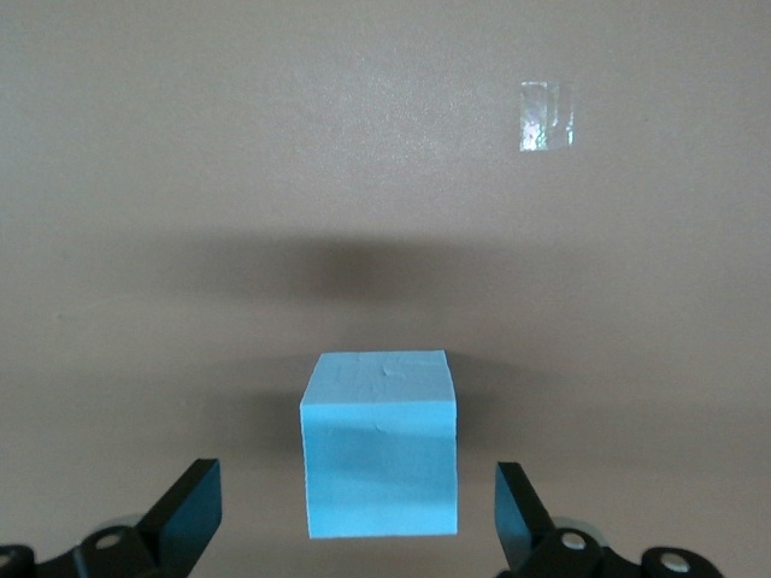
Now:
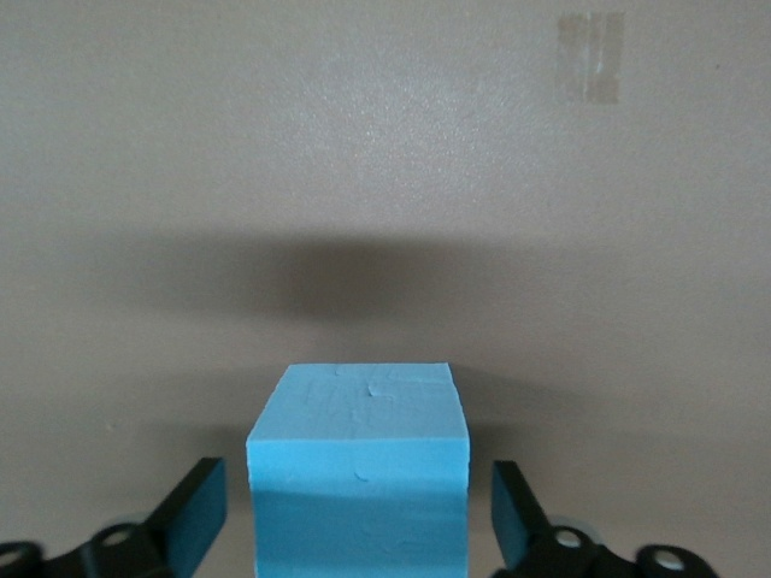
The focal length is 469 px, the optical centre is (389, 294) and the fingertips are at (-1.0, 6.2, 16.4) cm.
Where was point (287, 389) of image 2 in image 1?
[322, 371]
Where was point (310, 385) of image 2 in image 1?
[339, 368]
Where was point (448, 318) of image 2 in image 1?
[444, 312]
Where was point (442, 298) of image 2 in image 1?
[439, 295]
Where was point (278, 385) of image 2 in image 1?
[315, 369]
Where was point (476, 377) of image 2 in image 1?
[467, 360]
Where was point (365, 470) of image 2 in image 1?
[383, 424]
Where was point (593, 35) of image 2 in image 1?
[549, 98]
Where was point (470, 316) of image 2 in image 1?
[461, 310]
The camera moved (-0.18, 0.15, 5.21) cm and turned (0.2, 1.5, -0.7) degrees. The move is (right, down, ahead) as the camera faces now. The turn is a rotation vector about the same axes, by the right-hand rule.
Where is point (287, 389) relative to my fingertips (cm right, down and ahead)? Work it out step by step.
Match in image 1: (322, 371)
Lens distortion: small
Corrected for the turn = (322, 371) rotated by (-0.2, -1.5, 0.7) degrees = (308, 372)
Shift in x = 308 − 287 = 21 px
Pixels from centre = 308 − 389 = -81 px
Depth = (focal length × move right − pixels from centre × move ahead) / shift = (469 × (-0.18) − (-81) × 5.21) / 21 = (-84.42 − (-422.01)) / 21 = 337.59 / 21 = 16.1 cm
Right of the camera = (x − centre x) × depth / focal length = (287 − 389) × 16.1 / 469 = -3.5 cm
Down from the camera = (y − centre y) × depth / focal length = (389 − 294) × 16.1 / 469 = 3.3 cm
From the fingertips = (right, down, depth) − fingertips = (-3.5, 3.3, 16.1) − (-1.0, 6.2, 16.4) = (-2.5, -2.9, -0.3) cm
Is that point where the fingertips would close? no
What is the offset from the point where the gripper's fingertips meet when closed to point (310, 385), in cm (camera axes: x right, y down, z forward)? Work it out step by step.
Match in image 1: (339, 368)
Lens distortion: small
Corrected for the turn = (339, 368) rotated by (-0.2, -1.5, 0.7) degrees = (326, 369)
Shift in x = 326 − 310 = 16 px
Pixels from centre = 326 − 389 = -63 px
Depth = (focal length × move right − pixels from centre × move ahead) / shift = (469 × (-0.18) − (-63) × 5.21) / 16 = (-84.42 − (-328.23)) / 16 = 243.81 / 16 = 15.2 cm
Right of the camera = (x − centre x) × depth / focal length = (310 − 389) × 15.2 / 469 = -2.6 cm
Down from the camera = (y − centre y) × depth / focal length = (385 − 294) × 15.2 / 469 = 2.9 cm
From the fingertips = (right, down, depth) − fingertips = (-2.6, 2.9, 15.2) − (-1.0, 6.2, 16.4) = (-1.6, -3.3, -1.2) cm
Is that point where the fingertips would close? no
